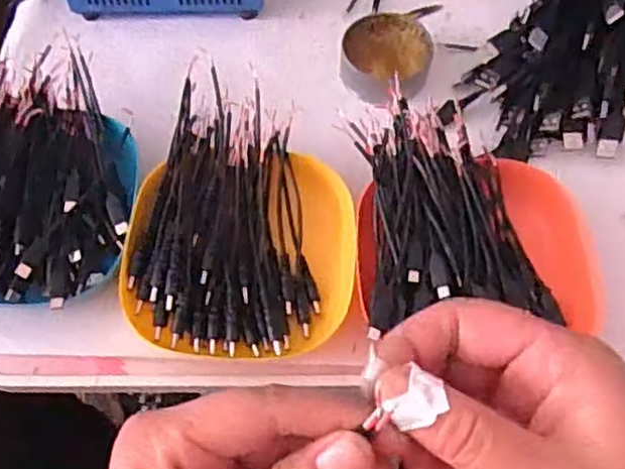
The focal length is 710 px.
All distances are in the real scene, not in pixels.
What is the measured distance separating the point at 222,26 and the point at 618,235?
32.1 centimetres

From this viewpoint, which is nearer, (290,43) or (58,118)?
(58,118)

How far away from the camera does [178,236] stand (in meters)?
0.427

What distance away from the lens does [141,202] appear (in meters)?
0.437

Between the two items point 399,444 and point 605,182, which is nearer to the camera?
point 399,444

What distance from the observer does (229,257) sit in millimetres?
430

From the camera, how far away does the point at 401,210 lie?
1.389ft

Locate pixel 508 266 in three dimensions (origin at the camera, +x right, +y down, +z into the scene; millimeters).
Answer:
(115, 19, 424)

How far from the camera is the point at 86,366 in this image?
42.1 cm

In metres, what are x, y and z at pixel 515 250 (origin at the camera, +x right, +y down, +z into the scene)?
(0.122, 0.010, 0.434)

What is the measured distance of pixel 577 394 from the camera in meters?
0.225

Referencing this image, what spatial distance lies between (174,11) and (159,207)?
190 mm

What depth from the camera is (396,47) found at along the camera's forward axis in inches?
20.54

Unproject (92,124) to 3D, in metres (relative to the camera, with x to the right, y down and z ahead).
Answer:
(-0.148, -0.074, 0.467)

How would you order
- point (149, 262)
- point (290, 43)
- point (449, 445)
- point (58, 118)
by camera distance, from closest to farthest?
point (449, 445), point (149, 262), point (58, 118), point (290, 43)

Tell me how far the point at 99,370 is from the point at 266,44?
10.66 inches

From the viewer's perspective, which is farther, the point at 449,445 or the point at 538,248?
the point at 538,248

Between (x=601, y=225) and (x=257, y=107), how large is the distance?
232 millimetres

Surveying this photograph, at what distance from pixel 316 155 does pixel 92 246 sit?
0.152 meters

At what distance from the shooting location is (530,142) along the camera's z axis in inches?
19.35

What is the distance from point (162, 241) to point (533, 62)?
28.6 cm

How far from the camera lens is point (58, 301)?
0.406 meters

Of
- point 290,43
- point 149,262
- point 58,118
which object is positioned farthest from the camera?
point 290,43
